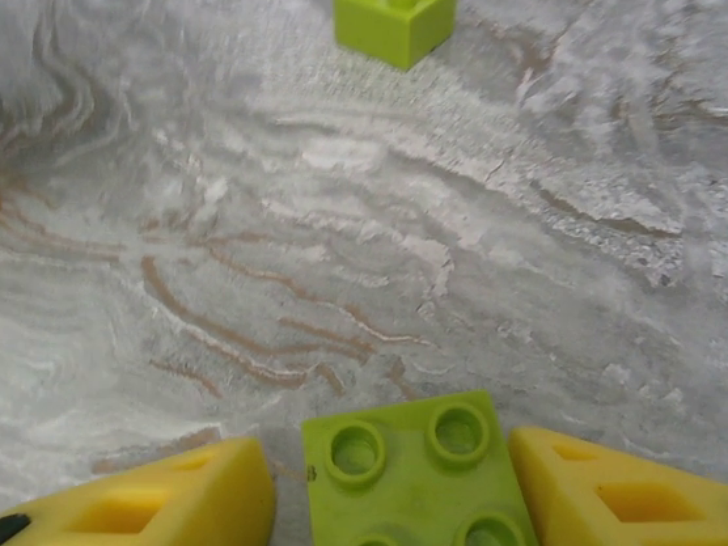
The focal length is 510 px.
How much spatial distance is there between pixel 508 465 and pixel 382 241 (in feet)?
0.216

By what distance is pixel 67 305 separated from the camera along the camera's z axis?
11.8 cm

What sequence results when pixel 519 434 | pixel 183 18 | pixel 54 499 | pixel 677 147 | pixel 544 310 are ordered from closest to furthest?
1. pixel 54 499
2. pixel 519 434
3. pixel 544 310
4. pixel 677 147
5. pixel 183 18

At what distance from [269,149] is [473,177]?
60 millimetres

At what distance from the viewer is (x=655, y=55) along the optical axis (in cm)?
18.0

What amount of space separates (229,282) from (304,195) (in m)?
0.033

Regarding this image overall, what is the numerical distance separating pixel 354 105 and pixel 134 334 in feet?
0.315

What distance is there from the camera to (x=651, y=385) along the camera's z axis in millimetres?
105

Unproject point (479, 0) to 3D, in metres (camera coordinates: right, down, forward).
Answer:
(0.047, -0.111, 0.204)

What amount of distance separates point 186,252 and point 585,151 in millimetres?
116

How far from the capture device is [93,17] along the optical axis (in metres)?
0.197

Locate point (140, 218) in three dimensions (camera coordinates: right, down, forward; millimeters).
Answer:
(-59, -14, 135)

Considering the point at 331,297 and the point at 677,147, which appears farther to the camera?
the point at 677,147

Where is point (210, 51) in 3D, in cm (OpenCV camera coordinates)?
(-5.5, -7.9, 18.2)

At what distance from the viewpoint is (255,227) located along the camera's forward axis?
0.132m

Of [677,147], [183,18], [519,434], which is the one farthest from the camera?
[183,18]

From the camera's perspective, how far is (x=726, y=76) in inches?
6.77

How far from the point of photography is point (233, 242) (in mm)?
129

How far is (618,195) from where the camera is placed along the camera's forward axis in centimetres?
13.8

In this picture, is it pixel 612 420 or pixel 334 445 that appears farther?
pixel 612 420

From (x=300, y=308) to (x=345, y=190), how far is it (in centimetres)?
3.9

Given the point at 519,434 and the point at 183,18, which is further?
the point at 183,18

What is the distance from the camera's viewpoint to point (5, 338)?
11.3cm
